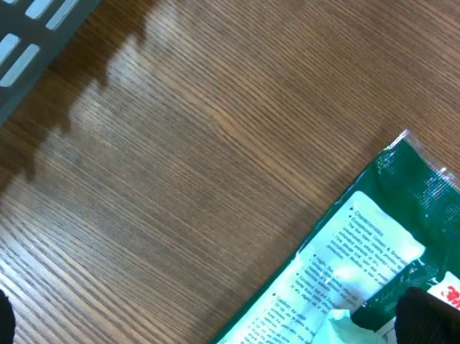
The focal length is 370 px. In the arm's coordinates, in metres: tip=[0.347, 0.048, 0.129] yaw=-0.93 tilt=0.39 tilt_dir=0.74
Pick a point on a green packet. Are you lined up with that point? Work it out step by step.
Green packet: pixel (407, 233)
Where the gripper would land: (215, 217)
Offset right in the image: about 0.115 m
Offset up in the image: about -0.006 m
Image right, in the arm's axes = (cos(yaw), sin(yaw)) = (cos(-0.93), sin(-0.93)) = (0.598, -0.802)
Image up, in the arm's axes = (-sin(yaw), cos(yaw)) = (0.802, 0.598)
Move = offset right * image right + offset up * image up = 0.115 * (0.598, -0.802) + (-0.006) * (0.802, 0.598) = (0.064, -0.096) m
New position = tip + move = (0.347, 0.048) + (0.064, -0.096) = (0.411, -0.048) m
Distance to move = sqrt(0.064^2 + (-0.096)^2) = 0.115 m
Lined up (within 0.02 m)? 0.115 >= 0.02, so no
